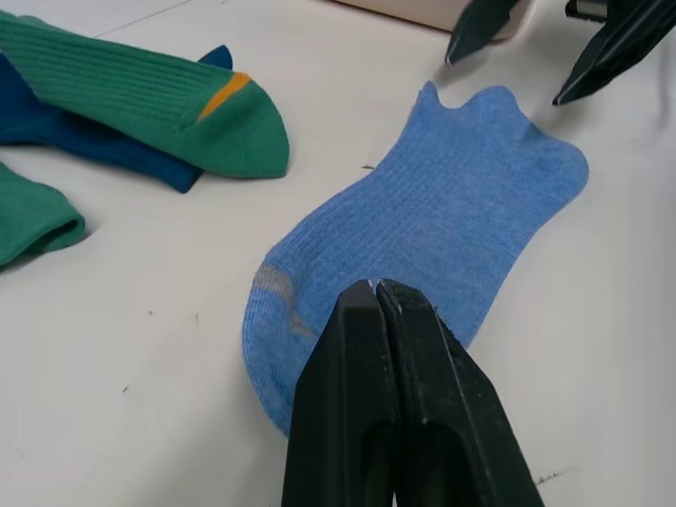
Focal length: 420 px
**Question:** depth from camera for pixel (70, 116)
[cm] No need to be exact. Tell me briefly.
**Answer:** The z-distance from the camera to pixel (70, 116) is 21 cm.

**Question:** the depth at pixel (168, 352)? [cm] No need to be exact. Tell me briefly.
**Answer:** The camera depth at pixel (168, 352) is 15 cm.

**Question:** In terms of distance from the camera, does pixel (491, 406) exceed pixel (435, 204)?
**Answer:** No.

